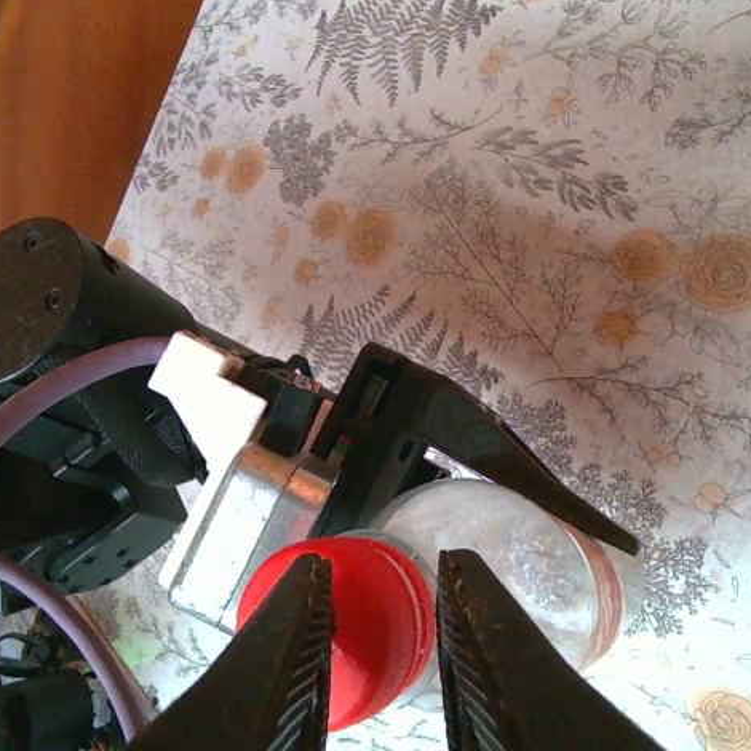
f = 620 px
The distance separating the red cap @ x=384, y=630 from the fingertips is 0.9 cm.
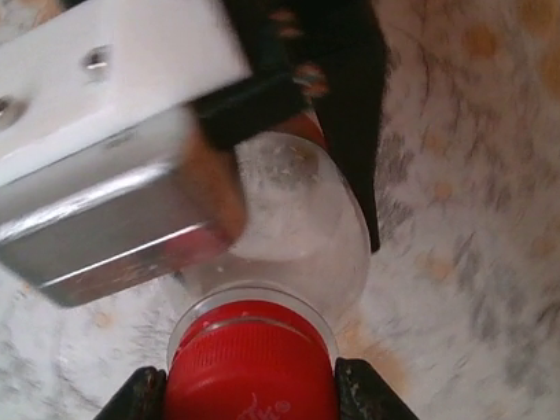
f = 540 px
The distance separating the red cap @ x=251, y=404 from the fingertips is 1.5 cm.
